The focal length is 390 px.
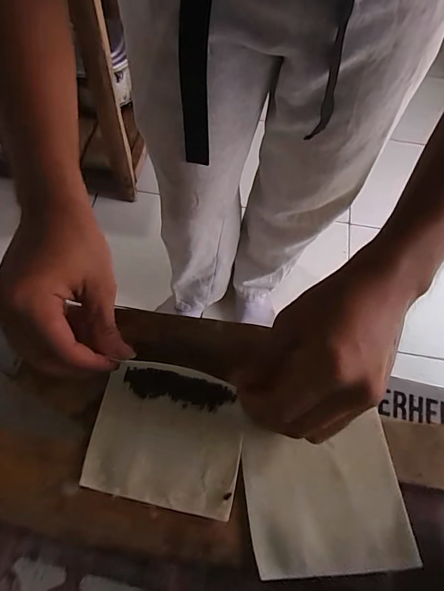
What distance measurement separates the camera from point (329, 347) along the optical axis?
0.220 meters

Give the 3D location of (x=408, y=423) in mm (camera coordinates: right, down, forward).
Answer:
(136, 94, 282)

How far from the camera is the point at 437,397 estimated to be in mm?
296

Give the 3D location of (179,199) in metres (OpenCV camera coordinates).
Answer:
(-0.065, -0.146, 0.587)

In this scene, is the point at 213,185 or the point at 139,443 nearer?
the point at 139,443

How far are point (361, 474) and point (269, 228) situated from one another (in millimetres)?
618

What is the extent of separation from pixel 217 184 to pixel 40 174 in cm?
33.5

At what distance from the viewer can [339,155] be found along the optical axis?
0.559 meters

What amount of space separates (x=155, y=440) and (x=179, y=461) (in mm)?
22

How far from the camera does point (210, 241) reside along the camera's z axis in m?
0.738

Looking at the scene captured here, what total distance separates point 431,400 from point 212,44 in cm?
41.6

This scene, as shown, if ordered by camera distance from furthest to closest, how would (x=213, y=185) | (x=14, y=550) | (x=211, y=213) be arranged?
(x=211, y=213), (x=213, y=185), (x=14, y=550)

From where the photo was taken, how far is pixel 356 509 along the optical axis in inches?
9.83

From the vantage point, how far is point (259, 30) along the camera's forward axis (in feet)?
1.348

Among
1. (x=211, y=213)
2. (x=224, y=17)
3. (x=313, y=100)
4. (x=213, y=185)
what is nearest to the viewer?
(x=224, y=17)

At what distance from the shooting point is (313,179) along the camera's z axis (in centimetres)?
61.1

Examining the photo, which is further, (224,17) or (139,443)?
(224,17)

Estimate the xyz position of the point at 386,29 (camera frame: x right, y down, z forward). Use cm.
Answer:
(17.2, -27.9, 40.4)

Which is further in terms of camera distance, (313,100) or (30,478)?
(313,100)

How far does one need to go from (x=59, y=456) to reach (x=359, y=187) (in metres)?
0.586

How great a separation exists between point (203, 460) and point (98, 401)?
0.087 m

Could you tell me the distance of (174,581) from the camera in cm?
23.6

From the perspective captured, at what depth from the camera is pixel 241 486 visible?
0.832 ft
